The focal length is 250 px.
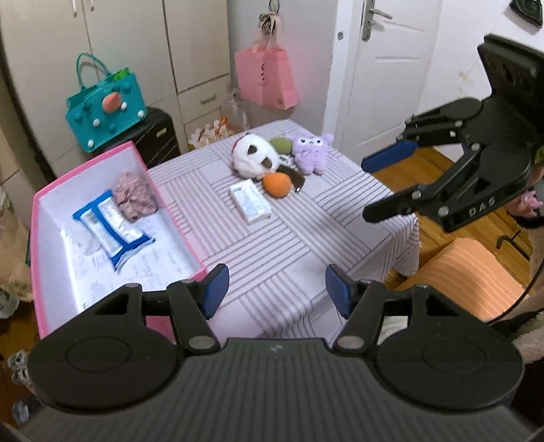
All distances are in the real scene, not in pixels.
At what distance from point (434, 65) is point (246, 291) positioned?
1.74 m

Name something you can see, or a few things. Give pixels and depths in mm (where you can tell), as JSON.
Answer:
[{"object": "orange cushion", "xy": [466, 272], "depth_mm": 530}, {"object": "striped table", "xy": [272, 238], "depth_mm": 381}, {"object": "white door", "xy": [384, 68], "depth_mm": 1000}, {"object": "white tissue pack", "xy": [250, 201], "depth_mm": 400}, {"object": "pink box", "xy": [51, 245]}, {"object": "blue-and-white packet", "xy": [112, 231], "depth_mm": 332}]

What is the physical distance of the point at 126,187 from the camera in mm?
352

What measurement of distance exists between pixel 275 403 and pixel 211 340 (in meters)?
0.03

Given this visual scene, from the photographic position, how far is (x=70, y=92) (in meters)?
0.67

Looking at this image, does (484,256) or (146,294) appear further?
(484,256)

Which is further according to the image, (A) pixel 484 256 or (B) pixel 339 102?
(B) pixel 339 102

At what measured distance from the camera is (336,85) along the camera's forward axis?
2.938 feet

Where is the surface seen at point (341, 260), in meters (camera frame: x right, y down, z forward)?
(0.098, 0.073, 0.356)

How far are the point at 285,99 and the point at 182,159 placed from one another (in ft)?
2.13

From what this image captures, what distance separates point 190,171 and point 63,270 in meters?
0.31

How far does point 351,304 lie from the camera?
10.2 centimetres

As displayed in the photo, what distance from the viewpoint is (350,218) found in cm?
41.1

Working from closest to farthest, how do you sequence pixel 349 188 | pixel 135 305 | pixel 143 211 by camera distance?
pixel 135 305, pixel 143 211, pixel 349 188

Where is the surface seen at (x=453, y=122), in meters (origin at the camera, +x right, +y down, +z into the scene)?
(0.154, -0.076, 0.170)

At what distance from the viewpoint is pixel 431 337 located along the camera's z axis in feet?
0.17

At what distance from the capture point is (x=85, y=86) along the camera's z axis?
2.342 ft

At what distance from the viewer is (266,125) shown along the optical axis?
1.969 ft
